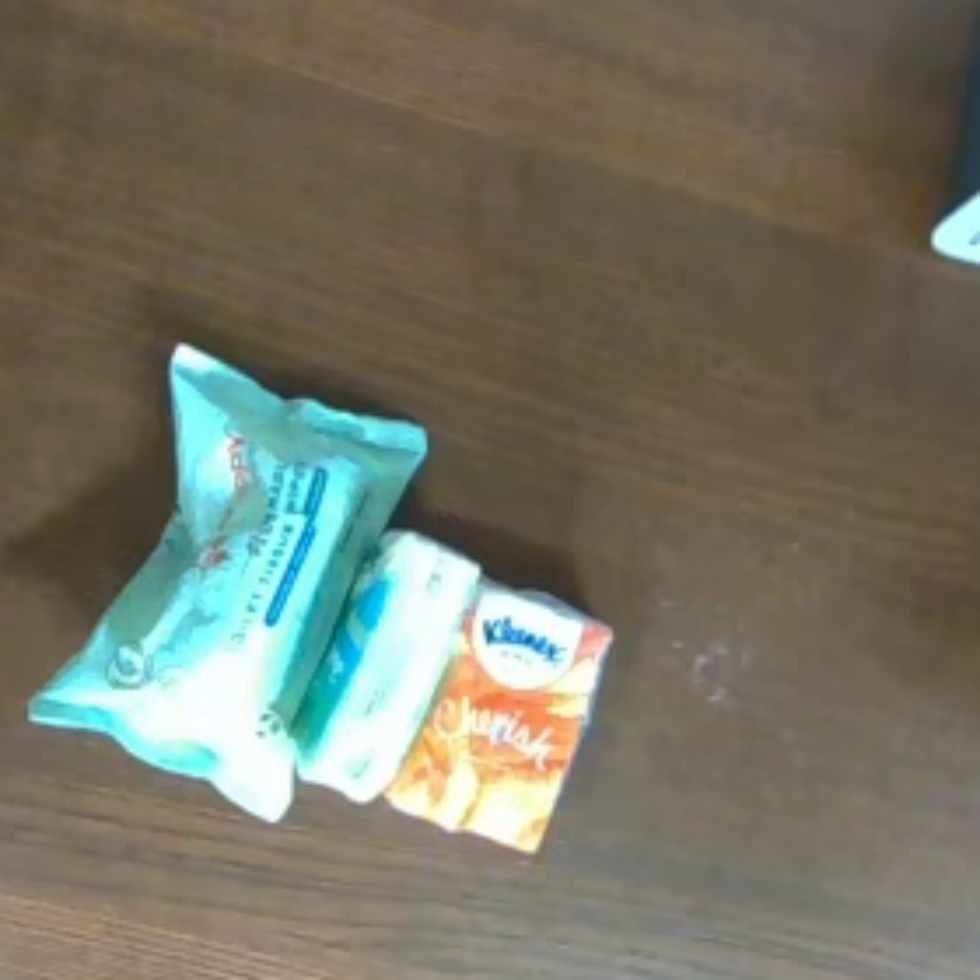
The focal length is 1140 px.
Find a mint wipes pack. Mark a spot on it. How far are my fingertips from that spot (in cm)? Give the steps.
Where the fingertips would meet: at (455, 848), depth ≈ 9.5 cm
Mint wipes pack: at (187, 677), depth ≈ 32.0 cm
Ahead = object depth - fingertip depth = 32.0 - 9.5 = 22.5 cm
Right of the fingertips ≈ -7.8 cm
Down from the fingertips ≈ 3.1 cm
Straight-line distance = sqrt(ahead^2 + right^2 + down^2) = sqrt(22.5^2 + (-7.8)^2 + 3.1^2) = 24.0 cm
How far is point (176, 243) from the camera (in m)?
0.372
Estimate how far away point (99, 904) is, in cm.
35.5
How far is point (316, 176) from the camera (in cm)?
38.0
